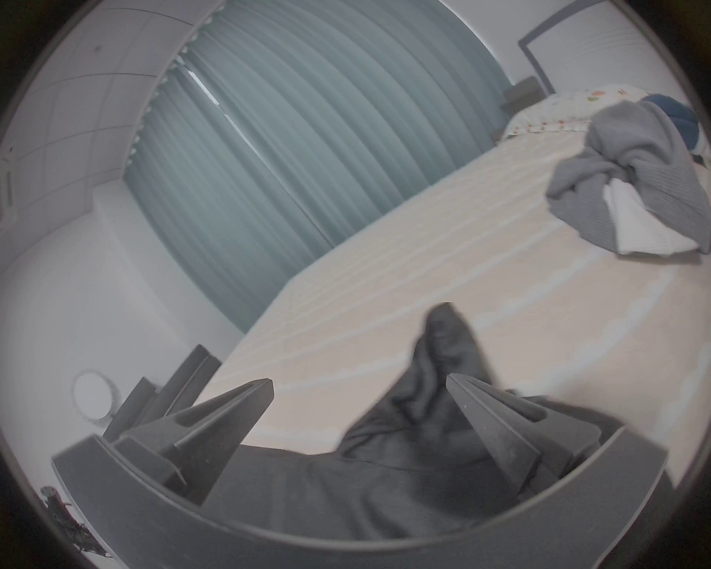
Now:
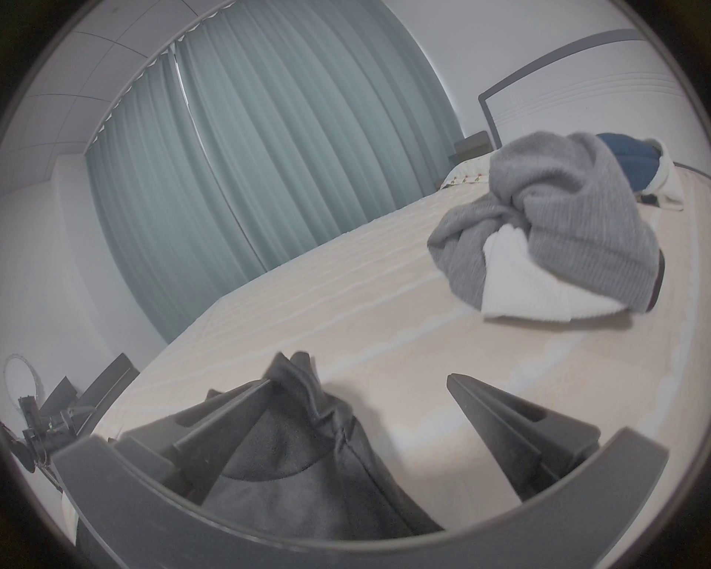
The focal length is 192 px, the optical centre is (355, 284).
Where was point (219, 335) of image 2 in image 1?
[318, 309]
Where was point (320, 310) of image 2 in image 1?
[448, 267]
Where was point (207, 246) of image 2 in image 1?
[269, 232]
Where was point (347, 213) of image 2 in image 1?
[406, 177]
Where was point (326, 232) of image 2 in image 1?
[387, 199]
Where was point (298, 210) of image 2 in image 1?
[356, 182]
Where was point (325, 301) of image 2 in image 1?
[446, 259]
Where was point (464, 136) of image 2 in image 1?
[512, 83]
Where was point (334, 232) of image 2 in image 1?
[396, 197]
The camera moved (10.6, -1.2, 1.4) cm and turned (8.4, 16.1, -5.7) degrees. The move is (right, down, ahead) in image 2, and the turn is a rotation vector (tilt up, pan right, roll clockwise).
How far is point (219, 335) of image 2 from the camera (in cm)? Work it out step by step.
In image 1: (318, 309)
Lens distortion: too large to triangulate
Estimated depth ≈ 40.4 cm
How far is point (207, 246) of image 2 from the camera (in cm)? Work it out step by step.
In image 1: (269, 232)
Lens distortion: too large to triangulate
Estimated depth ≈ 123.5 cm
